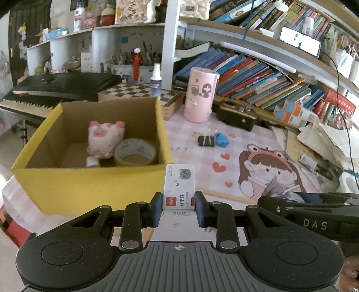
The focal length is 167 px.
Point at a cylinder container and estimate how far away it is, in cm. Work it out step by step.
Position in the image: (201, 94)
Endpoints: (186, 92), (214, 98)
Span in the image = √((214 − 186)² + (98 − 92)²) = 29 px
Actual span ≈ 8.4 cm
Depth = focal length × actual span ÷ span in the image = 167 × 8.4 ÷ 29 = 48.4 cm
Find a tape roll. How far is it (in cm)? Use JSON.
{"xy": [135, 151], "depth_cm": 36.3}
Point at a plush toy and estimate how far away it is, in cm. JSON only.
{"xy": [105, 139], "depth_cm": 28.5}
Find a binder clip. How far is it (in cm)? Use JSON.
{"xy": [206, 141], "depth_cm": 42.5}
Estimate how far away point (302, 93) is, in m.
0.52
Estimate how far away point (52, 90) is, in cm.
55.9
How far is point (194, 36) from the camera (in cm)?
67.0
